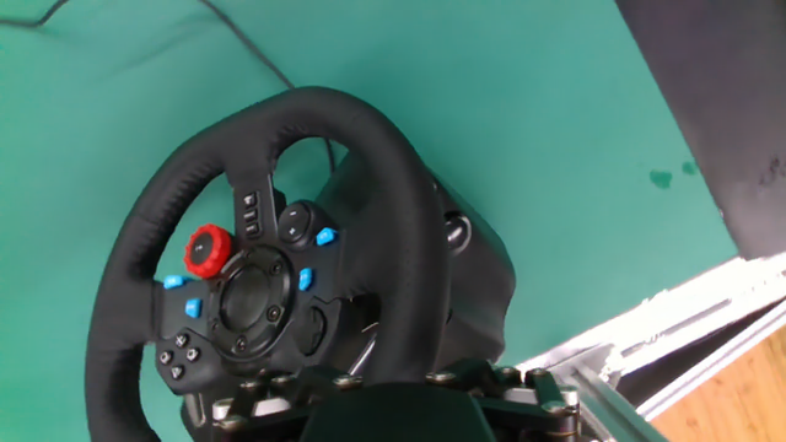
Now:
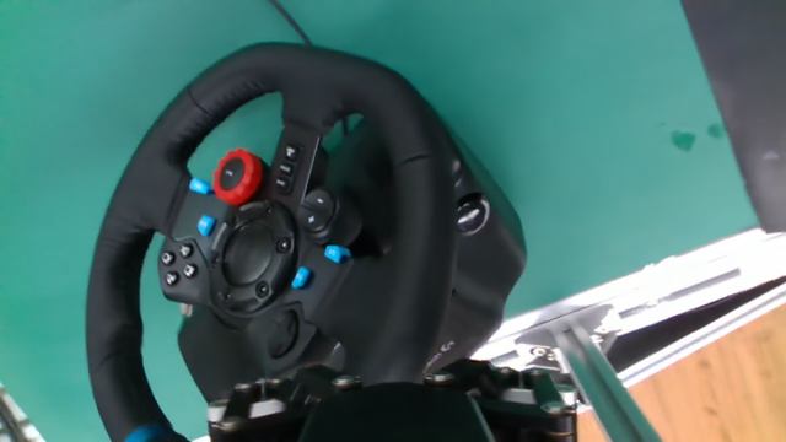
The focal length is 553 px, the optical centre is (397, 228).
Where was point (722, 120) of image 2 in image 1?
[693, 157]
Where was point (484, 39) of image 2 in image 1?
[469, 96]
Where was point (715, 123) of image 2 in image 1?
[688, 161]
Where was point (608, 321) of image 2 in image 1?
[612, 360]
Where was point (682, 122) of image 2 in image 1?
[657, 161]
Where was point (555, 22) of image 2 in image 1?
[532, 77]
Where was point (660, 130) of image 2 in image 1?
[638, 170]
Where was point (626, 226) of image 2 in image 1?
[618, 264]
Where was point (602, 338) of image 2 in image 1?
[609, 377]
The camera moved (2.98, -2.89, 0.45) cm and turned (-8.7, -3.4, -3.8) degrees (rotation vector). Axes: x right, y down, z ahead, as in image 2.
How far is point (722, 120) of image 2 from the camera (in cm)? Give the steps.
Match in image 1: (693, 157)
Lens distortion: small
Without the rotation = (693, 157) rotated by (8.7, 3.4, 3.8) degrees = (754, 88)
Shift in x = 754 - 722 = 32 px
Pixels from centre = 754 - 397 = 357 px
Depth = (focal length · move right - pixels from centre · move ahead) / shift = (553 · 2.98 - 357 · 0.45) / 32 = (1647.94 - 160.65) / 32 = 1487.29 / 32 = 46.5 cm
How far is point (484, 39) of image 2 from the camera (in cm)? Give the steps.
Match in image 1: (469, 96)
Lens distortion: small
Without the rotation = (469, 96) rotated by (8.7, 3.4, 3.8) degrees = (519, 8)
Shift in x = 519 - 484 = 35 px
Pixels from centre = 519 - 397 = 122 px
Depth = (focal length · move right - pixels from centre · move ahead) / shift = (553 · 2.98 - 122 · 0.45) / 35 = (1647.94 - 54.9) / 35 = 1593.04 / 35 = 45.5 cm
